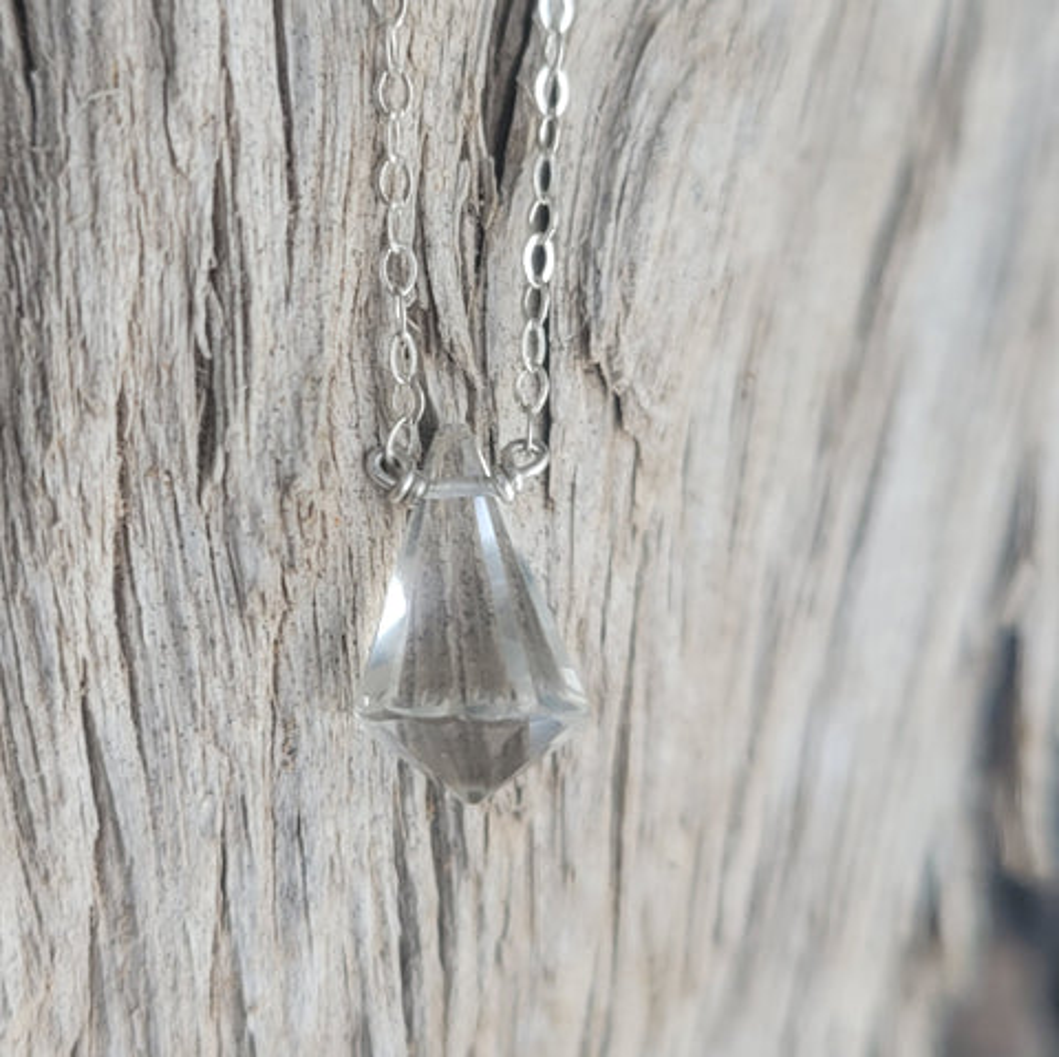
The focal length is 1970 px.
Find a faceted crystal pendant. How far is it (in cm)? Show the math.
Pixel: (466, 638)
Opposite edges: (448, 426), (479, 797)
Size in pixels = sqrt((479 - 448)^2 + (797 - 426)^2) = 372 px
Physical size: about 1.6 cm
Distance = focal length * physical size / size in pixels = 1970 * 1.6 / 372 = 8.5 cm
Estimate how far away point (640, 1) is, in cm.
8.8
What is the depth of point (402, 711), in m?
0.08
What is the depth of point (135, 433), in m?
0.08
